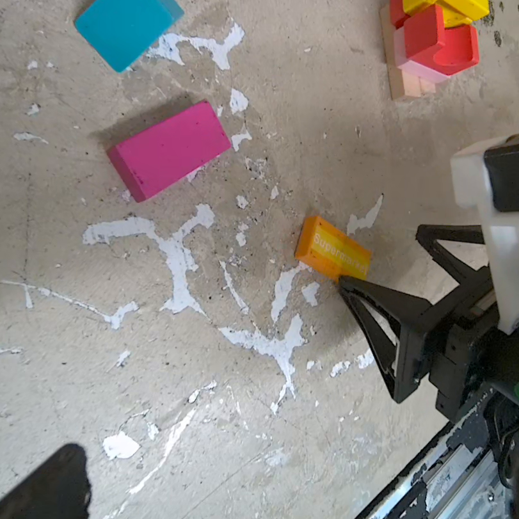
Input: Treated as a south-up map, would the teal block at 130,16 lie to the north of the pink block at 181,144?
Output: no
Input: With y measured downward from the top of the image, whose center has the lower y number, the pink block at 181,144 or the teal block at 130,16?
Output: the teal block
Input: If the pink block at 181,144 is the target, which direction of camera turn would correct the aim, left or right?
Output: left
